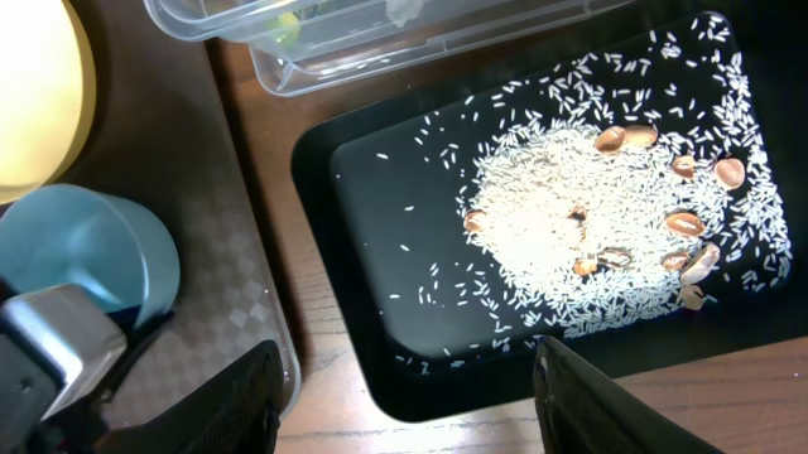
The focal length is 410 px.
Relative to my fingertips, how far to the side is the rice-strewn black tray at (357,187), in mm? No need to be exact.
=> 29 to the left
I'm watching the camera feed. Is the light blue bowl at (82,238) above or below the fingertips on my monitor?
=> above
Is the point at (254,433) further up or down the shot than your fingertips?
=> down
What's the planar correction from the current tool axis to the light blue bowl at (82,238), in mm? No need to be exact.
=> 224 to the left, 56 down
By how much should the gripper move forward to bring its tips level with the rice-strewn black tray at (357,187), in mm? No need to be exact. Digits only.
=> 184
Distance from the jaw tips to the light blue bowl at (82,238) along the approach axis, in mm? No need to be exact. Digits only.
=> 182
